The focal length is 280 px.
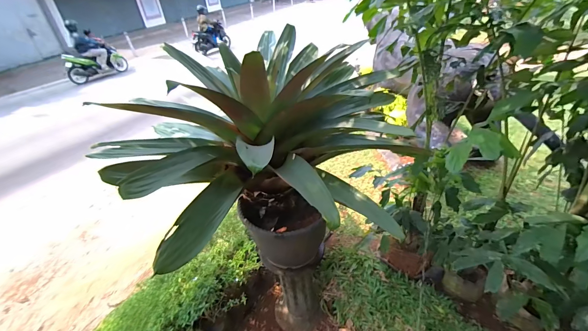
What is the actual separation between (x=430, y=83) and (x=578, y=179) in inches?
25.90

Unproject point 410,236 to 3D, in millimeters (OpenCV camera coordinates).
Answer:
(637, 390, 1539)

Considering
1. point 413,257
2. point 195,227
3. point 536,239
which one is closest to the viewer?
point 195,227

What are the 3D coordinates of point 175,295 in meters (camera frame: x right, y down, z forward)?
(-0.525, 0.576, 1.247)

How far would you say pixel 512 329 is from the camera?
1.351 metres

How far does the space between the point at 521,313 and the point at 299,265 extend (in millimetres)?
1095

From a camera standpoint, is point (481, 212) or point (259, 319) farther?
point (259, 319)

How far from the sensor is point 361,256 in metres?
1.688

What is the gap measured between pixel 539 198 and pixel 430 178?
144.0cm

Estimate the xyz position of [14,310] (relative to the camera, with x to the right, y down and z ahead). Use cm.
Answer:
(-197.1, 102.7, 198.3)

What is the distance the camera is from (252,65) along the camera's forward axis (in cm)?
76.6

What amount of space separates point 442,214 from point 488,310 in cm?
56.6

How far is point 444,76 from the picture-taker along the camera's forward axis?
1.294 m

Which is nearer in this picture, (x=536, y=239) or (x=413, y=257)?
(x=536, y=239)

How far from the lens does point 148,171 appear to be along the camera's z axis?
69.9 centimetres

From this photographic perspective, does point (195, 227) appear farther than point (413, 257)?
No

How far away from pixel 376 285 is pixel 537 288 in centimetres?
69.0

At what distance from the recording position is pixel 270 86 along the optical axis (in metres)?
0.927

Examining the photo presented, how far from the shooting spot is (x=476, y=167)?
234.6 centimetres

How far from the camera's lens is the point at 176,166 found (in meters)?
0.776

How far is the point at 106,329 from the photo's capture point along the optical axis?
1.187 metres

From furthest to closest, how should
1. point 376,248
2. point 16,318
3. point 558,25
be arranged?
point 16,318, point 376,248, point 558,25

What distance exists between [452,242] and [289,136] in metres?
0.871
